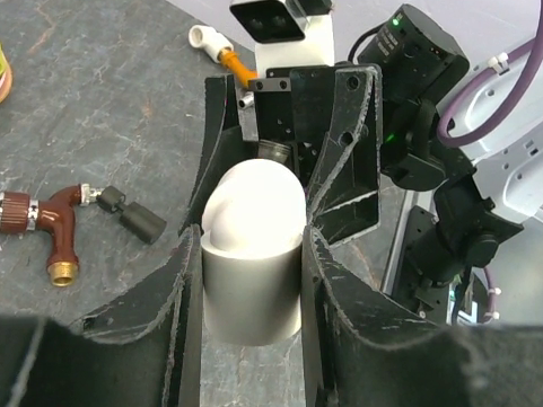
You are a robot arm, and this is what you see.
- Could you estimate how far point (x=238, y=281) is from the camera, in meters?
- Approx. 0.140 m.
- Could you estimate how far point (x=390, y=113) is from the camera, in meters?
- Approx. 0.345 m.
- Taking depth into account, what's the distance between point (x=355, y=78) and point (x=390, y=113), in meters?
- Approx. 0.105 m.
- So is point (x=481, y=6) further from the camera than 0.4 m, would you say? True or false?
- True.
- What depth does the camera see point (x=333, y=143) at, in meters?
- Approx. 0.251 m.
